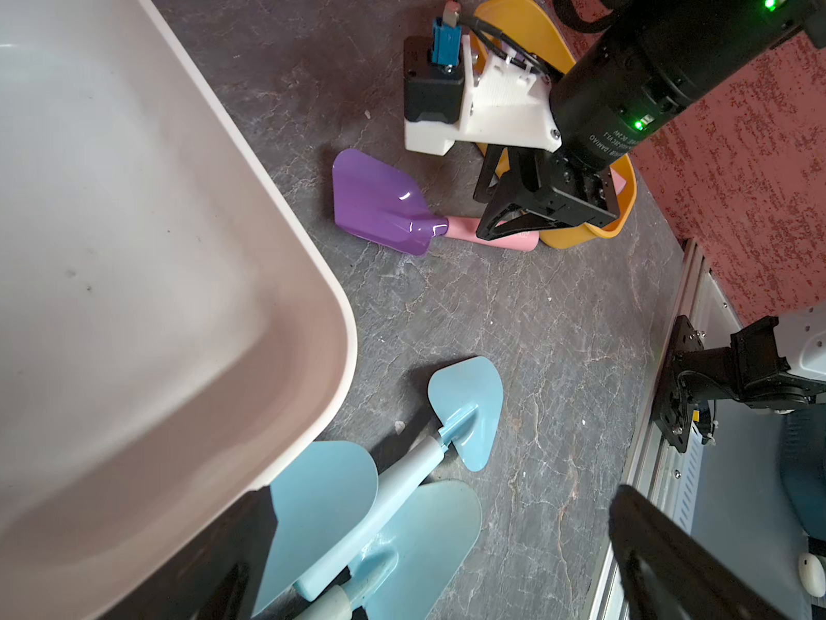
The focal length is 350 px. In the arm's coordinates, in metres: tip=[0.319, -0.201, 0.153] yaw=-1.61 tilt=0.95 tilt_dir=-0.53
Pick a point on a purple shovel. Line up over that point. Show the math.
Purple shovel: at (382, 212)
Spot straight below the gripper: (315, 468)
Error right in the image ≈ 0.035 m
Error up in the image ≈ 0.172 m
Image right, in the arm's axes = (cos(yaw), sin(yaw)) = (cos(-1.61), sin(-1.61)) = (-0.039, -0.999)
Image up, in the arm's axes = (-sin(yaw), cos(yaw)) = (0.999, -0.039)
Move = error right × image right + error up × image up = 0.035 × (-0.039, -0.999) + 0.172 × (0.999, -0.039) = (0.170, -0.042) m
Target = tip + move = (0.319, -0.201) + (0.170, -0.042) = (0.489, -0.243) m
Length of the move = √(0.170² + (-0.042)²) = 0.175 m
Lined up before moving (within 0.02 m)? 0.175 ≥ 0.02, so no
